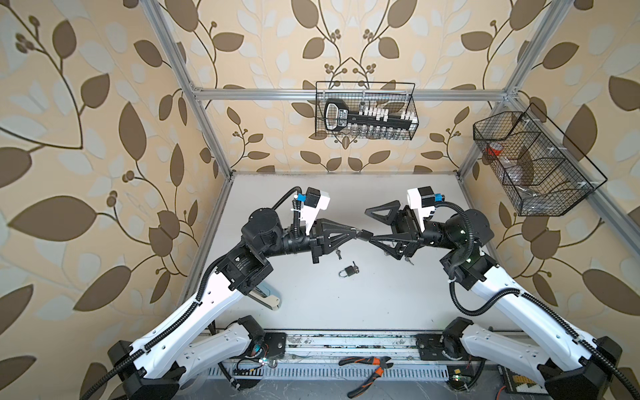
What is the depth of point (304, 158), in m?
1.202
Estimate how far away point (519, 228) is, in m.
0.904
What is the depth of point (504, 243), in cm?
98.1
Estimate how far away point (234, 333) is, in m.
0.618
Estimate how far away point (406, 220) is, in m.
0.510
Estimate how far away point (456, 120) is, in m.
1.041
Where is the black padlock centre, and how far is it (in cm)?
(351, 270), 90.6 cm
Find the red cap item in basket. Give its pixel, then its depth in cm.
(494, 147), 87.8 cm
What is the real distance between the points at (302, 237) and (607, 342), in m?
0.542
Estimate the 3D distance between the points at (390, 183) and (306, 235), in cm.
80.3
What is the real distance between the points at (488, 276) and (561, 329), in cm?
12.4
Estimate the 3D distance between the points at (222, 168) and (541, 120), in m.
1.301
